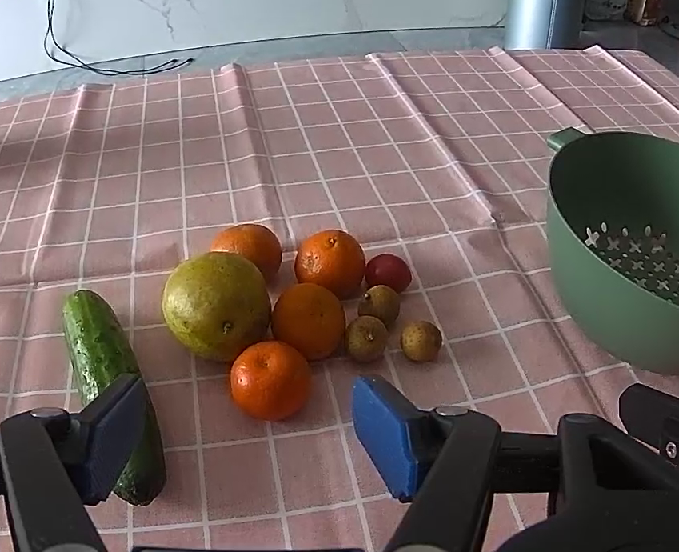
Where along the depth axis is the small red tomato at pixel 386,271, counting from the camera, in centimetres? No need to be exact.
approximately 39 centimetres

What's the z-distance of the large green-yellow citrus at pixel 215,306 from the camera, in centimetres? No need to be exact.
approximately 32 centimetres

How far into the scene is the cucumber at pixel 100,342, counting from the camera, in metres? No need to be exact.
approximately 0.32 metres

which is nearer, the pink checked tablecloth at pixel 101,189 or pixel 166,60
the pink checked tablecloth at pixel 101,189

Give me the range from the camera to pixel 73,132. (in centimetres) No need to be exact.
approximately 56 centimetres

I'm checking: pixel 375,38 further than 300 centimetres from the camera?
no

